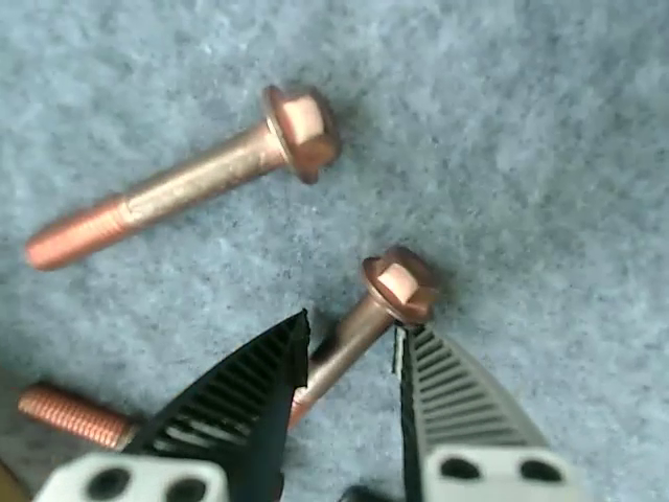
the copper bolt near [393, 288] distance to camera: 4 inches
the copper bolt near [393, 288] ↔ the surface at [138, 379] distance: 3 inches
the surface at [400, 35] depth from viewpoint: 4 inches
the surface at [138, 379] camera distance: 5 inches
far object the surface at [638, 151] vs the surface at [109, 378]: the surface at [109, 378]
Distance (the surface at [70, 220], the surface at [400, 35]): 3 inches
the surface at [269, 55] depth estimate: 4 inches
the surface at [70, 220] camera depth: 4 inches
